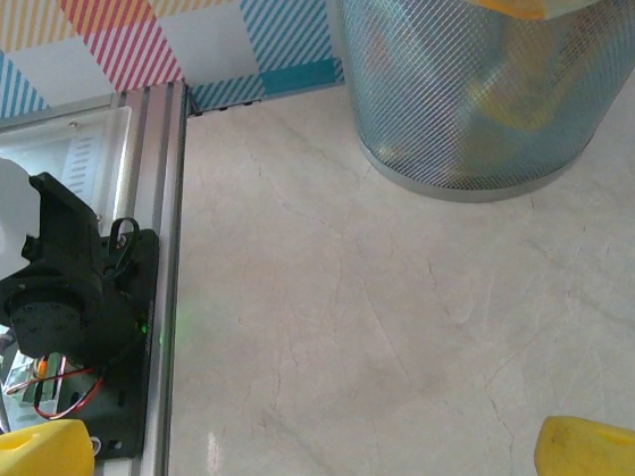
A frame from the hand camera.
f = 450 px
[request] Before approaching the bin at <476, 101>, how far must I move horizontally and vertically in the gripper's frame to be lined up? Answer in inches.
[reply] The gripper should go 4.1in to the right and 1.8in up.
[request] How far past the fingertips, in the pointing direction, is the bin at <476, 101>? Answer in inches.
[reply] Estimated 9.2in.
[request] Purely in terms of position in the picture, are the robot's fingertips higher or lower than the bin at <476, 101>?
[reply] The robot's fingertips are lower in the picture.
